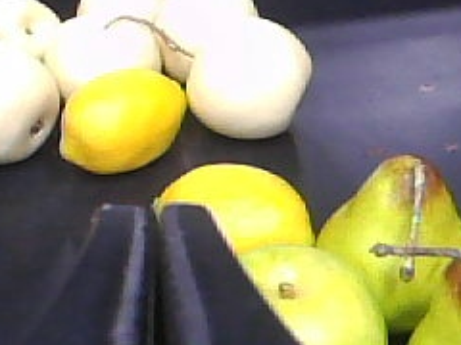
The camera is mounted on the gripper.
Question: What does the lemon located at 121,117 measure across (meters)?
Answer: 0.079m

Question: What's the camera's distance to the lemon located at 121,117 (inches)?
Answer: 23.6in

